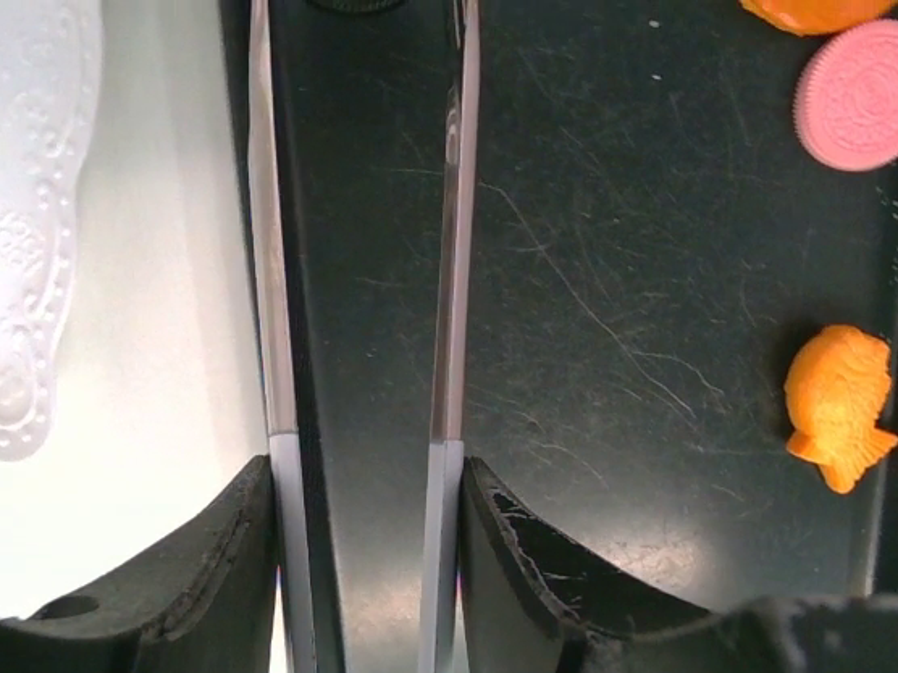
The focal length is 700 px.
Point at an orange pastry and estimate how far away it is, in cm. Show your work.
Pixel: (839, 383)
Edges: (790, 414), (885, 404)
Size in pixels = sqrt((885 - 790)^2 + (414 - 404)^2) = 96 px
Physical size ≈ 3.2 cm
Depth = focal length * physical size / size in pixels = 700 * 3.2 / 96 = 23.3 cm
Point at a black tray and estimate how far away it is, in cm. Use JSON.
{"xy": [675, 242], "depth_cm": 24.0}
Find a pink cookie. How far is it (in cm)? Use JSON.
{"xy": [871, 87], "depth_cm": 22.1}
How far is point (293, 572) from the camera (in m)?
0.134
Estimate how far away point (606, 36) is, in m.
0.224
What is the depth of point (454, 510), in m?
0.130
